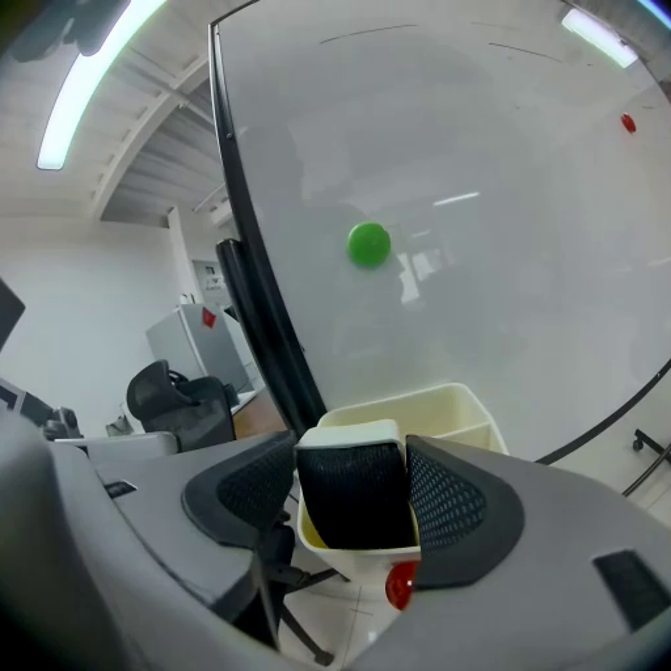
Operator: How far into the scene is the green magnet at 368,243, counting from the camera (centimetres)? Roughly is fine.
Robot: I'd say 14 cm.
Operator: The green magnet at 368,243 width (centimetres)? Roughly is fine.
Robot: That'd be about 3 cm.
